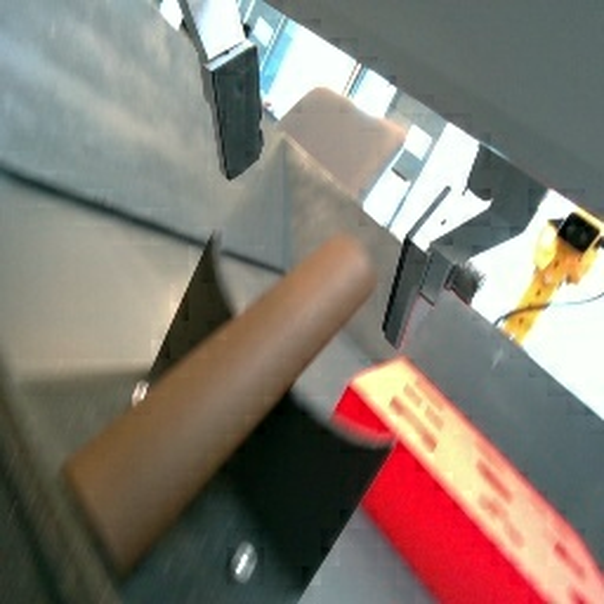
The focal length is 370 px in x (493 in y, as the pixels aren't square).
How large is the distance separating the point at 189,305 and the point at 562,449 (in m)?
0.51

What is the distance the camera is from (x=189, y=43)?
0.47 m

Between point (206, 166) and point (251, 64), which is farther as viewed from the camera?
point (206, 166)

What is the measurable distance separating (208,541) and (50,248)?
182mm

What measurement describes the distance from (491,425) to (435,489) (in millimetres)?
325

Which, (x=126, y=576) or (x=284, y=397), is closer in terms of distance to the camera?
(x=126, y=576)

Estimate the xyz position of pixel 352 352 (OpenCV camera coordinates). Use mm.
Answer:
(86, 57, 551)

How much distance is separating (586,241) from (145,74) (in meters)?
0.59

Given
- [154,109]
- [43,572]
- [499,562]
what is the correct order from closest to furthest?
[43,572], [499,562], [154,109]

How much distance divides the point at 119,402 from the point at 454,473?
0.742 ft

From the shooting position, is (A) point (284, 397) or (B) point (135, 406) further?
(A) point (284, 397)

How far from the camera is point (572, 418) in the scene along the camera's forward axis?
480 mm

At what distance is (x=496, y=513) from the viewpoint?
10.31 inches

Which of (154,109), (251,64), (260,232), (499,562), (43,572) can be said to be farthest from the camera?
(260,232)

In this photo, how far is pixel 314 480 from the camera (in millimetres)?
161

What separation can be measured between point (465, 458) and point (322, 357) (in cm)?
18.1

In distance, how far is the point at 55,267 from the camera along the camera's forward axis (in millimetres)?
228

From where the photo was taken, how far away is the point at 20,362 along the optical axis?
16.2cm

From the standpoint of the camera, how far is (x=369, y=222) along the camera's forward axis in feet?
2.01

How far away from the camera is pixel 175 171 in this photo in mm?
413

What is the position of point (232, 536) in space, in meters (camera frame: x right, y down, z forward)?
(-0.027, 0.077, 0.160)

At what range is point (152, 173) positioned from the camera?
380 millimetres

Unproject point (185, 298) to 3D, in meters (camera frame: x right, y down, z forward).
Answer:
(-0.060, -0.001, 0.200)
